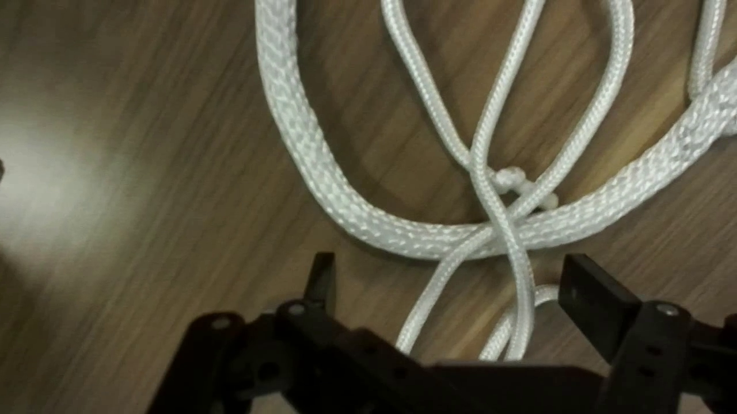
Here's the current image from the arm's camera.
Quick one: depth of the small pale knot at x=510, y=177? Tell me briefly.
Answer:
Measured from the camera, the small pale knot at x=510, y=177 is 6.3 inches away.
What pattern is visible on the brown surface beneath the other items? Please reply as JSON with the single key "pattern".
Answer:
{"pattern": "wood grain"}
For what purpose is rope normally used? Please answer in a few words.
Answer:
Tying, securing or pulling things
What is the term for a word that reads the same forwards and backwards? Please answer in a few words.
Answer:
A palindrome
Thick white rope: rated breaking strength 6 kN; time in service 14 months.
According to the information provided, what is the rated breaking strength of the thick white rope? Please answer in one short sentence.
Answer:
The rated breaking strength of the thick white rope is 6 kN.
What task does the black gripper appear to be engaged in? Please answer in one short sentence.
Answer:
The gripper appears to be positioned to handle the white cords lying on the surface.
